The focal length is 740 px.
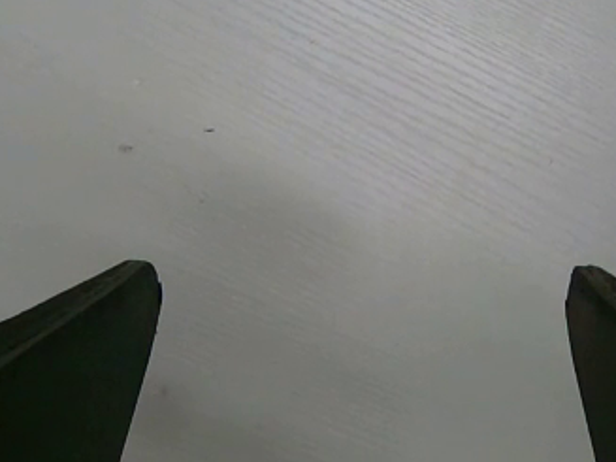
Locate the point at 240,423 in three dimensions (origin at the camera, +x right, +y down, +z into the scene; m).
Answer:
(-0.029, 0.083, 0.331)

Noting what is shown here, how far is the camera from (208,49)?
0.319m

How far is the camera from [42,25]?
31.4cm

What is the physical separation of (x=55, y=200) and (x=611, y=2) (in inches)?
10.33

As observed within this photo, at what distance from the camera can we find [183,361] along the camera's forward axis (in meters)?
0.328

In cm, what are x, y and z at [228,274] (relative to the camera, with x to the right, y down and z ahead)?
(-3.3, 1.8, 32.6)

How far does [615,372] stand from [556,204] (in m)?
0.230

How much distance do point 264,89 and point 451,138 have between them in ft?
0.280

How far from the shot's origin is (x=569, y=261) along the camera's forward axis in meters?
0.334

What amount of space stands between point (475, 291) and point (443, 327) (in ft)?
0.072

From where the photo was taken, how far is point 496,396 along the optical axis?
337 mm

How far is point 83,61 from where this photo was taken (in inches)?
12.45

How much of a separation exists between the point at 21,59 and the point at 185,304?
12.2 centimetres

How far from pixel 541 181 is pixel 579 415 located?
11.2 centimetres

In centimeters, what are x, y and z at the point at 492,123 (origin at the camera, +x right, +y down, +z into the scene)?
(8.4, -4.9, 32.8)

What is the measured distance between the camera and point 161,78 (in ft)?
1.045

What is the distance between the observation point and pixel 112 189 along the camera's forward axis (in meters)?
0.321

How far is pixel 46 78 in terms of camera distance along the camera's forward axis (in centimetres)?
31.6
